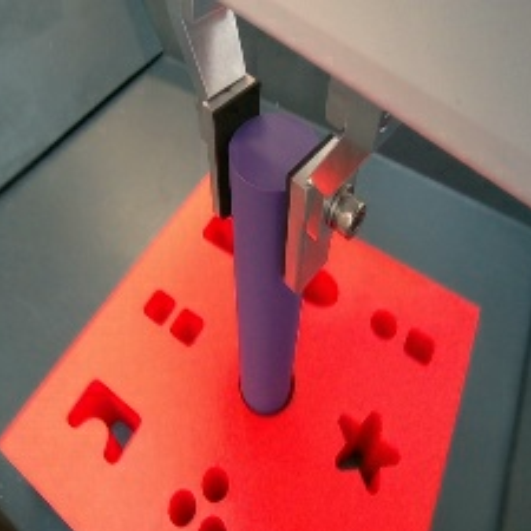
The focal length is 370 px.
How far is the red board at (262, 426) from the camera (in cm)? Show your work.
Real size ~ 23.7 cm
Edge pixels: (68, 351), (438, 494)
Size in the image = sqrt((438 - 68)**2 + (494 - 351)**2) = 397 px
Distance from the camera = focal length * real size / size in the image = 370 * 23.7 / 397 = 22.1 cm
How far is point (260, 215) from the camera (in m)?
0.135
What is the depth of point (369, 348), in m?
0.244
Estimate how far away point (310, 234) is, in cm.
12.5
